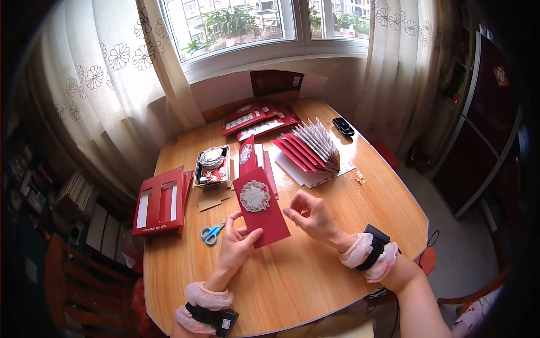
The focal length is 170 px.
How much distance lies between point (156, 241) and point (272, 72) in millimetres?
809

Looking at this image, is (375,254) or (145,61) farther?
(145,61)

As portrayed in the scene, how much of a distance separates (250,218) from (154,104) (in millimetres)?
671

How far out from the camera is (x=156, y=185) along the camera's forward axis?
0.488m

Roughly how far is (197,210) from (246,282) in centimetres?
25.7

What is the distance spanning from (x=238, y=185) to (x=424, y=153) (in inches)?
79.09

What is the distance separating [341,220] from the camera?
0.400 metres

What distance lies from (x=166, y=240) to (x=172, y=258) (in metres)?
0.075

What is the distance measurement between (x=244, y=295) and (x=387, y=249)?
1.056ft

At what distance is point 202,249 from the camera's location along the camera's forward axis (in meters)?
0.394

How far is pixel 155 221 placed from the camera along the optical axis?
40.8 centimetres

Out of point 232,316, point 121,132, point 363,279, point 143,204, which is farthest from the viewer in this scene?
point 121,132

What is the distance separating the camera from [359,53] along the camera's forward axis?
75.0 centimetres

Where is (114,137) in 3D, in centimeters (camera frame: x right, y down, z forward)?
(-75.2, -15.2, 59.5)

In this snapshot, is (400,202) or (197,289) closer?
(197,289)

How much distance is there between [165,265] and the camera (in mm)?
360

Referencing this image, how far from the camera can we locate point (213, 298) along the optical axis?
254 mm

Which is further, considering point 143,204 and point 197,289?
point 143,204

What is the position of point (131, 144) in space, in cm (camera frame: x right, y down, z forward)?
(-69.7, -12.6, 68.7)

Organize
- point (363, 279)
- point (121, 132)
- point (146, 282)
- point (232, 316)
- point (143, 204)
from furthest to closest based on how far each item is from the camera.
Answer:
point (121, 132), point (143, 204), point (146, 282), point (363, 279), point (232, 316)

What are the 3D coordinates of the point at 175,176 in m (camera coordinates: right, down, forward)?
(-0.302, 0.027, 0.513)

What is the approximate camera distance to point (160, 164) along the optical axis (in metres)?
0.651

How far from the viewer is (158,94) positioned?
607mm
